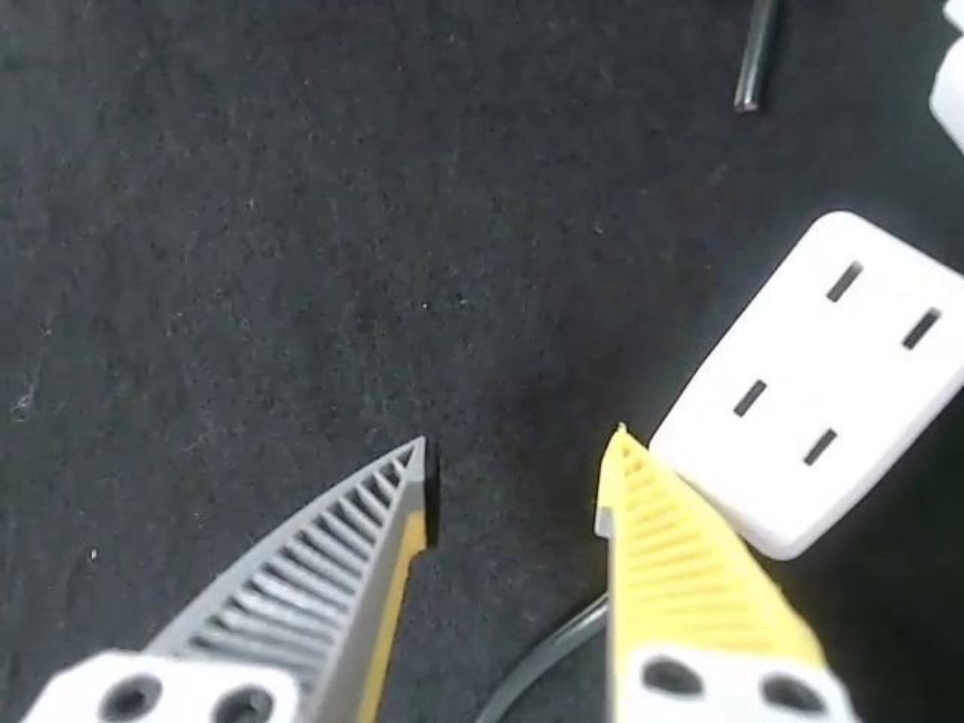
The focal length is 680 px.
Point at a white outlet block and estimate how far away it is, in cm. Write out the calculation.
Position in the image: (841, 360)
Edge pixels: (722, 513), (925, 256)
Size in pixels = √((925 - 722)² + (513 - 256)²) = 328 px
Actual size ≈ 4.1 cm
Depth = focal length × actual size / size in pixels = 680 × 4.1 / 328 = 8.5 cm
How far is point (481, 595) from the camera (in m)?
0.11
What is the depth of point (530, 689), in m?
0.11
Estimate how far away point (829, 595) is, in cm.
9.3
